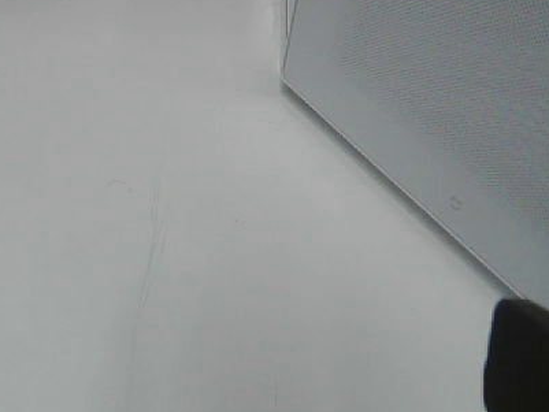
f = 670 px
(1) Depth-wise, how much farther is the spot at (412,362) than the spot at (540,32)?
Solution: The spot at (412,362) sits 2.3 inches further back.
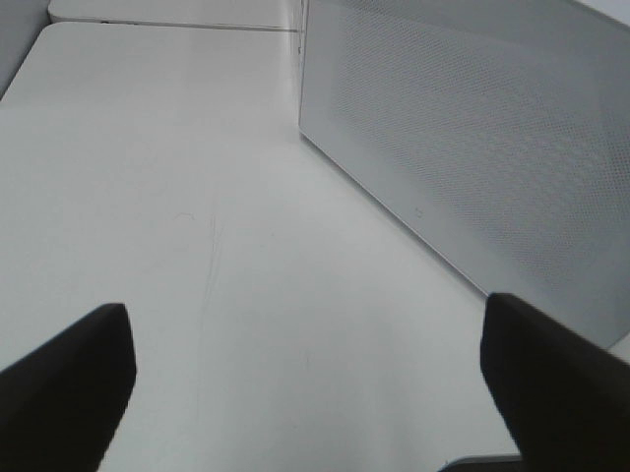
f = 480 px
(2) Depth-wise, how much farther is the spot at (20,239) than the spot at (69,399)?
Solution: The spot at (20,239) sits 12.8 inches further back.
